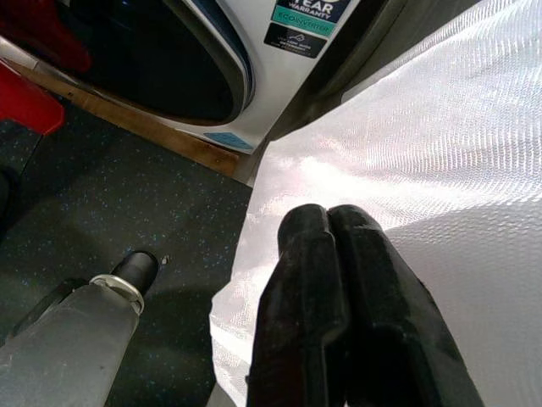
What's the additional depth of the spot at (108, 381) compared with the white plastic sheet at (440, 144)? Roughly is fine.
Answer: About 10 cm.
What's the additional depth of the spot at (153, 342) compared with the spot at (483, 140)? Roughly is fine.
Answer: About 52 cm.
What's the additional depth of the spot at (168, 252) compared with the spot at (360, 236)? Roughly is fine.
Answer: About 58 cm.
